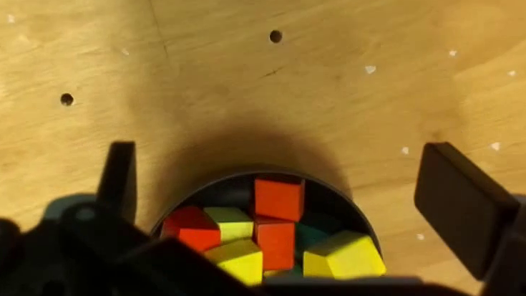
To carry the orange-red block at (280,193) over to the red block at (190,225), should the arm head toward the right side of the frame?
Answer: no
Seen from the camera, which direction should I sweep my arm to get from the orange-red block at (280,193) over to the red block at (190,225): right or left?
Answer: left
